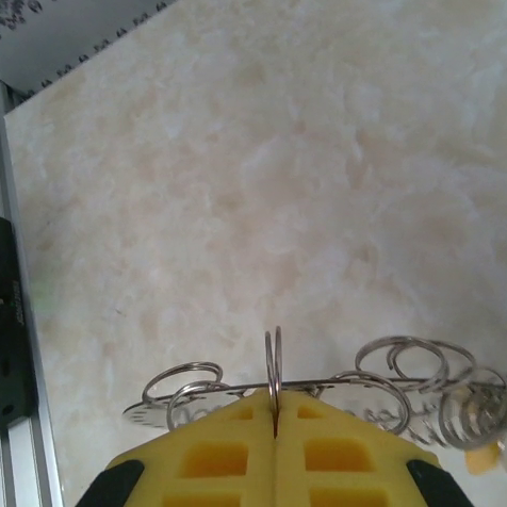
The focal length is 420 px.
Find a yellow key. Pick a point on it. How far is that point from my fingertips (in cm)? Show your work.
Where the fingertips would meet: pixel (277, 414), depth: about 9.3 cm
Yellow key: pixel (480, 460), depth: about 21.8 cm
Forward = object depth - fingertip depth = 21.8 - 9.3 = 12.5 cm
Right of the fingertips: about 10.8 cm
Down from the fingertips: about 7.3 cm
Straight-line distance = sqrt(forward^2 + right^2 + down^2) = sqrt(12.5^2 + 10.8^2 + 7.3^2) = 18.1 cm
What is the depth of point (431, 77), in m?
0.313
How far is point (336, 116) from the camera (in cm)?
32.8
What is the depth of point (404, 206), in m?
0.283
